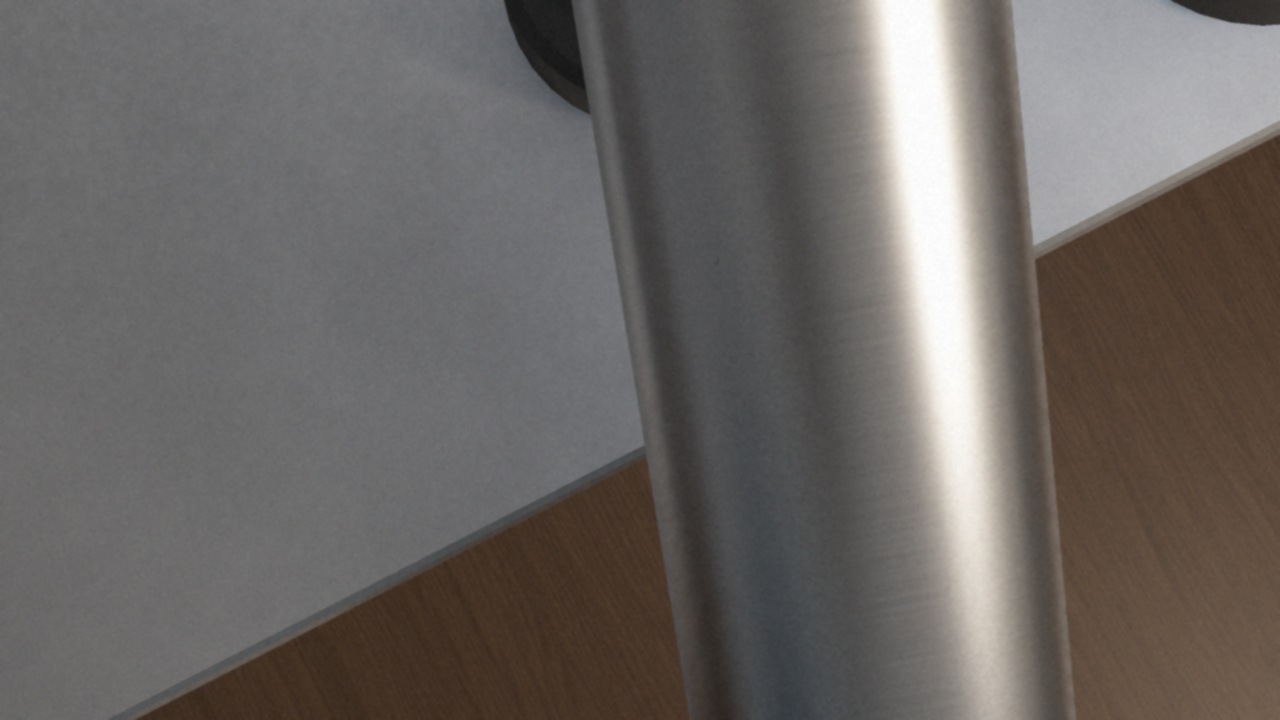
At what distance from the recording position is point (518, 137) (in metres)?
0.54

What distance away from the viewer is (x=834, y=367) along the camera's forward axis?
0.708 feet

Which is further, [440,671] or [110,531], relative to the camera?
[440,671]

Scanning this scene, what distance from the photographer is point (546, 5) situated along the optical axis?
0.51m

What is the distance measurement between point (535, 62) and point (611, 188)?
304mm

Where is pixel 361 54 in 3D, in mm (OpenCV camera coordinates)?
(-79, -87, 543)

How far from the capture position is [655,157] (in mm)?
216

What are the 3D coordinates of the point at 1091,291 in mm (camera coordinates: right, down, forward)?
(345, -52, 1462)

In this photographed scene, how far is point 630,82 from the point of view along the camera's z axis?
0.706 ft

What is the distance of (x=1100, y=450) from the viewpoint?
1448mm

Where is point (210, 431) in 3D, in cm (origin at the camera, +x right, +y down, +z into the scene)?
(-11.9, 2.0, 53.1)

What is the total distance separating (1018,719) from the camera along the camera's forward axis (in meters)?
0.24

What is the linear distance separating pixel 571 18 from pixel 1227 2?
7.10 inches

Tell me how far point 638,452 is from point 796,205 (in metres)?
0.33

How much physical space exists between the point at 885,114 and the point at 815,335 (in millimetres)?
26

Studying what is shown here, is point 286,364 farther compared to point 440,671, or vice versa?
point 440,671

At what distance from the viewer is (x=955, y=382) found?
22.0cm

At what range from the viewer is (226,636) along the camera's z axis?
0.53 m

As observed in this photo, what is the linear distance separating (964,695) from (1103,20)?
1.160 feet

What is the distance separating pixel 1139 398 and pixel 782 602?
4.187 feet

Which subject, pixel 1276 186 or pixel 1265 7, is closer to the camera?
pixel 1265 7
